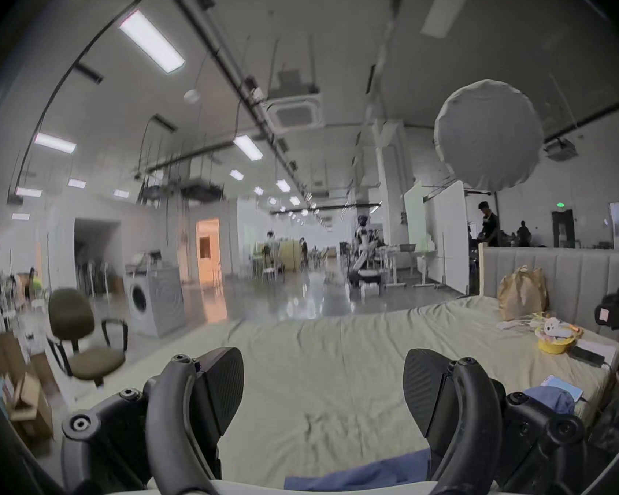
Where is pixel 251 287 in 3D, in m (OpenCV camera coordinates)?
(-1.634, 1.112, 5.597)

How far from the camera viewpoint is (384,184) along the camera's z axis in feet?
20.127

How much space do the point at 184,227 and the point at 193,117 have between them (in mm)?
4010

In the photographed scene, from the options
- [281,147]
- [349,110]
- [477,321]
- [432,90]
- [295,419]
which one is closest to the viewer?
[295,419]

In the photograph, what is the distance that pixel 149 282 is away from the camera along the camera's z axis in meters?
1.960

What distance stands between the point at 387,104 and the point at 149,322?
24.722 ft

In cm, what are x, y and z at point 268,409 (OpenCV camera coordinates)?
(-12.2, 44.7, 45.9)

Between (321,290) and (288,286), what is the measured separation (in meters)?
1.167

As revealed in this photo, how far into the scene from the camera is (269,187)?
26.706 ft

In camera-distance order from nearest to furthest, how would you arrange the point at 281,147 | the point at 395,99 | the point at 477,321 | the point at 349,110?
the point at 477,321, the point at 395,99, the point at 349,110, the point at 281,147

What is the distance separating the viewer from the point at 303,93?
276.3 cm

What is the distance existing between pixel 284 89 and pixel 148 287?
3519mm

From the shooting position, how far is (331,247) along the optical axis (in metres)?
8.051

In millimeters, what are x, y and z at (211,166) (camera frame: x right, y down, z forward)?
(-3754, -3099, 7032)

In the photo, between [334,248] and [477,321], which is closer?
[477,321]

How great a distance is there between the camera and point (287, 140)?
23.879 feet

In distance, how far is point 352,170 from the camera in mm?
8500

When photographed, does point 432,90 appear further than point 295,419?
Yes

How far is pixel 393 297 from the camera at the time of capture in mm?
3319

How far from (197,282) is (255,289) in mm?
3020

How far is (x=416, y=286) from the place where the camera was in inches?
148.63

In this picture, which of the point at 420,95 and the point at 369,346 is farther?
the point at 420,95

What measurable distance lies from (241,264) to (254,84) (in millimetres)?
5717
